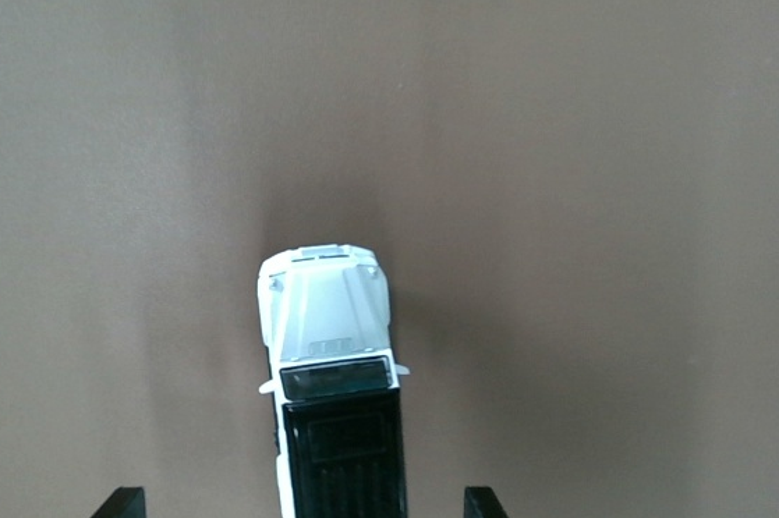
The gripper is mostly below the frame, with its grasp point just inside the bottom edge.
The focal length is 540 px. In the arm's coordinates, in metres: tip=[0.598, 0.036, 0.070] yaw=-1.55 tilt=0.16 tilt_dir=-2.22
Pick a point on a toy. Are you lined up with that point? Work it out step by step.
Toy: at (332, 428)
Spot straight below the gripper: (301, 456)
Gap right in the image ~ 0.011 m
Gap up in the image ~ 0.010 m
Image right, in the arm's axes = (cos(yaw), sin(yaw)) = (cos(-1.55), sin(-1.55)) = (0.021, -1.000)
Image up, in the arm's axes = (-sin(yaw), cos(yaw)) = (1.000, 0.021)
Move = gap right * image right + gap up * image up = 0.011 * (0.021, -1.000) + 0.010 * (1.000, 0.021) = (0.010, -0.011) m
New position = tip + move = (0.598, 0.036) + (0.010, -0.011) = (0.608, 0.025) m
Distance to move = sqrt(0.010**2 + (-0.011)**2) = 0.015 m
Lined up (within 0.02 m)? 0.015 < 0.02, so yes
